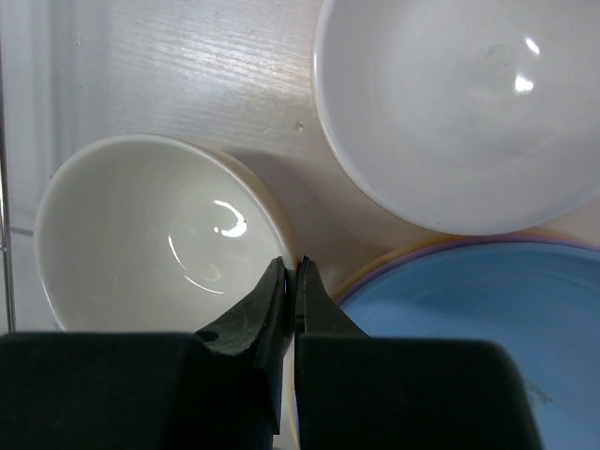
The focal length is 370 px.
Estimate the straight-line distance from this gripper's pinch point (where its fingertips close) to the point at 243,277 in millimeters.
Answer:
50

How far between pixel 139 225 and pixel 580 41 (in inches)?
8.62

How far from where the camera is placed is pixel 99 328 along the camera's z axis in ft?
0.555

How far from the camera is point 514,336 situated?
17.6 cm

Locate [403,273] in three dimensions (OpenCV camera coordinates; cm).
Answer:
(4.2, 2.2, 16.0)

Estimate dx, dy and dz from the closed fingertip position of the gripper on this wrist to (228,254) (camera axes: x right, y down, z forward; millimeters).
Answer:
(-35, -2, 39)

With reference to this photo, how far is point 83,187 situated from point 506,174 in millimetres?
178

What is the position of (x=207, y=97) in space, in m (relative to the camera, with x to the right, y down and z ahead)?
(-0.051, -0.064, 0.187)

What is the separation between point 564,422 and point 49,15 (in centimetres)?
33.3

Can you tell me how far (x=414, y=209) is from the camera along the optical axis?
0.137 meters

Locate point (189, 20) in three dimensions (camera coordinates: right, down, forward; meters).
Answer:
(-0.057, -0.099, 0.178)

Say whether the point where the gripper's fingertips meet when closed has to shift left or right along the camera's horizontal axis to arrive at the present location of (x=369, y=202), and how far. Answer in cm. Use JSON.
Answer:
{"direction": "right", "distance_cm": 3.8}

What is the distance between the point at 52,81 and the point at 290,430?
0.215 meters

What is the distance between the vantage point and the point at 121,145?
0.135 meters

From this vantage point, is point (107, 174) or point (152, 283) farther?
point (152, 283)

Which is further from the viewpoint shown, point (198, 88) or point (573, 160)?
point (198, 88)

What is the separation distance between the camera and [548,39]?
162 millimetres

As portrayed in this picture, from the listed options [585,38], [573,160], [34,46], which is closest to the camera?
[573,160]

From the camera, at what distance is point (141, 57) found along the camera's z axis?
7.31 inches

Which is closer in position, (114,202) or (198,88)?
(114,202)

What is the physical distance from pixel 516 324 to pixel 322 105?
0.138 metres

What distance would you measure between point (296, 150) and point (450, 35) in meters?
0.089

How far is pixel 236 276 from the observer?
0.625 ft

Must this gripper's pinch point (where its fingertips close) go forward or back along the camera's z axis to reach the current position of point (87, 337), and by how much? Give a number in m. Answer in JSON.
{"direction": "back", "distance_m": 0.116}

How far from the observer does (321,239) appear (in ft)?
0.655

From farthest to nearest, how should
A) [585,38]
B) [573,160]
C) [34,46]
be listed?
[34,46] > [585,38] > [573,160]

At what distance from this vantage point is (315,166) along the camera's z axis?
190mm
